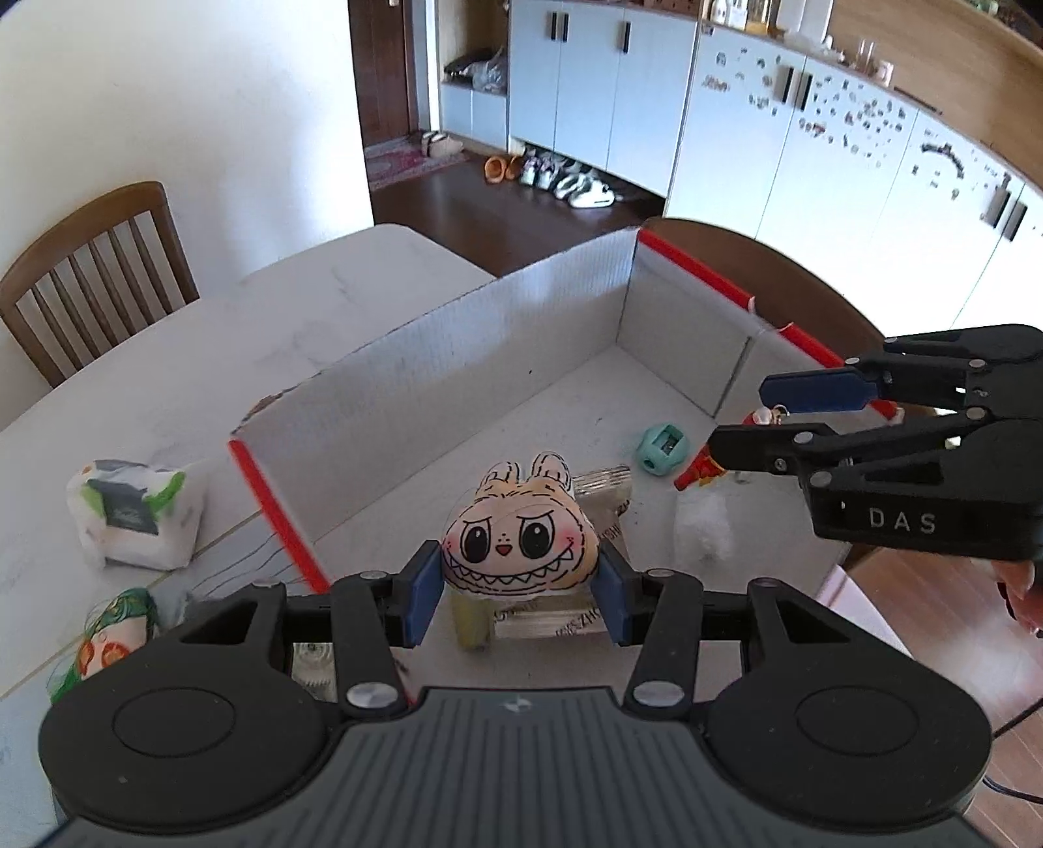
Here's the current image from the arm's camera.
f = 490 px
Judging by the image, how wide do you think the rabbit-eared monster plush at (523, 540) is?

Roughly 0.044 m.

